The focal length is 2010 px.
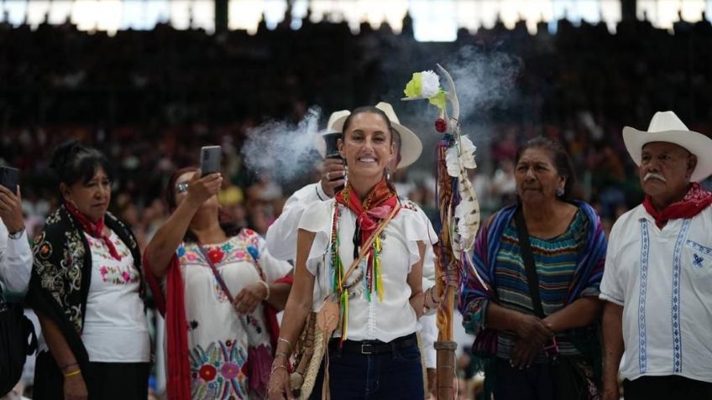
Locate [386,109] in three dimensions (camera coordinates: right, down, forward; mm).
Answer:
(144, -427, 9477)

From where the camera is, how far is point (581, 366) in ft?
28.7

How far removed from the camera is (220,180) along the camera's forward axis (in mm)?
8961

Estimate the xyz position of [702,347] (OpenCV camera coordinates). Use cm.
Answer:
(134, 57, 778)

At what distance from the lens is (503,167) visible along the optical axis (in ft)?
75.7

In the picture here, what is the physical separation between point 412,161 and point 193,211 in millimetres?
1117

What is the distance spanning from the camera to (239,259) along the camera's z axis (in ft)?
30.8

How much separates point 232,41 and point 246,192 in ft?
40.1

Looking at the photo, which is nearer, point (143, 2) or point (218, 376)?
point (218, 376)

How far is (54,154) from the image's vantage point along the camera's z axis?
367 inches

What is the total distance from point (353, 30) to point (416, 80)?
83.2 ft

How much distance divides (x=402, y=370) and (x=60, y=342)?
1856 mm

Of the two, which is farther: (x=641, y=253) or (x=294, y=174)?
(x=294, y=174)

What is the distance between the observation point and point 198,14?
116 ft

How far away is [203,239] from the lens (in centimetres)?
950

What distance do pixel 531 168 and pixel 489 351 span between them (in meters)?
0.85

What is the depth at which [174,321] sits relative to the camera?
29.4 feet

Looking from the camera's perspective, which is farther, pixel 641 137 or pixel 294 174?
pixel 294 174

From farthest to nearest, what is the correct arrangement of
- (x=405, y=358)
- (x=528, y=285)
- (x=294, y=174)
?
(x=294, y=174) → (x=528, y=285) → (x=405, y=358)

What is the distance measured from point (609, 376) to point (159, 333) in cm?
644

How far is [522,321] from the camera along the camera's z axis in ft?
28.3

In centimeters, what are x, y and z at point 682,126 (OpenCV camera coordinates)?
(137, -31, 846)

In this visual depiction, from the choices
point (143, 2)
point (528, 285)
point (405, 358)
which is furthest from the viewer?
point (143, 2)
